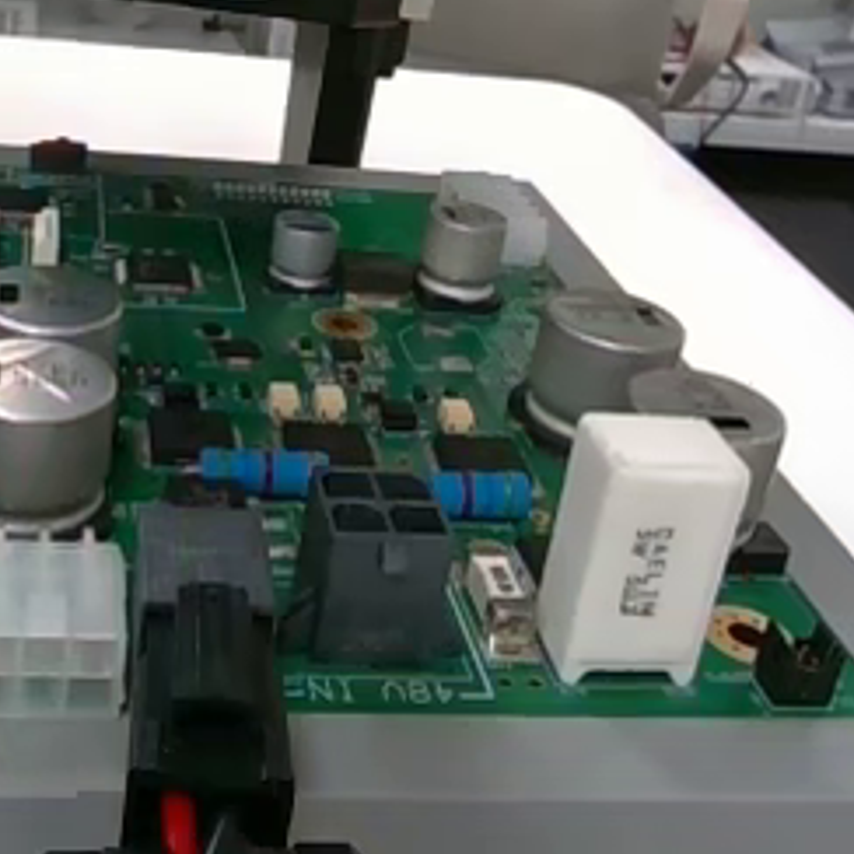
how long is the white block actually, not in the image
It comes to about 0.026 m.
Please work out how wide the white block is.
roughly 0.016 m
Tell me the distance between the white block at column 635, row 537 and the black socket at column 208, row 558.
roughly 0.040 m
